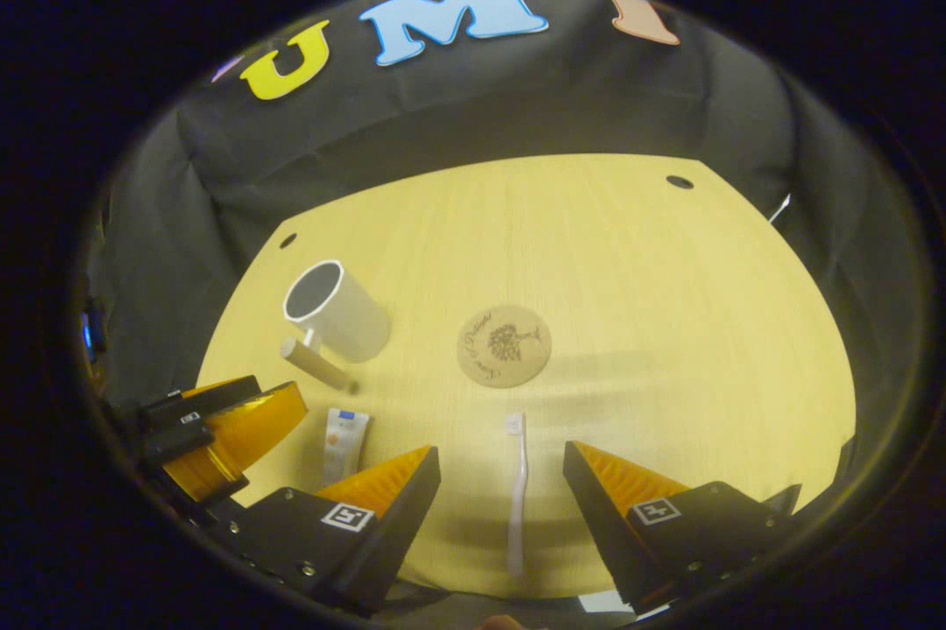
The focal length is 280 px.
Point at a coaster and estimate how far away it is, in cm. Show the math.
Pixel: (504, 343)
Opposite edges: (457, 346), (551, 346)
Apparent size = 551 − 457 = 94 px
Physical size ≈ 9.4 cm
Distance from the camera = focal length × physical size / apparent size = 280 × 9.4 / 94 = 28.0 cm
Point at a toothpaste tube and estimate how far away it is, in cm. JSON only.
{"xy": [344, 421], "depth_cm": 22.4}
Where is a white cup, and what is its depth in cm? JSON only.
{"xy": [329, 307], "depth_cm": 21.0}
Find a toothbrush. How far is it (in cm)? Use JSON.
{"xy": [516, 421], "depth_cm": 23.0}
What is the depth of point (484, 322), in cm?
29.7
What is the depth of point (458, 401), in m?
0.252
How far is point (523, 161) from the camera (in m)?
0.524
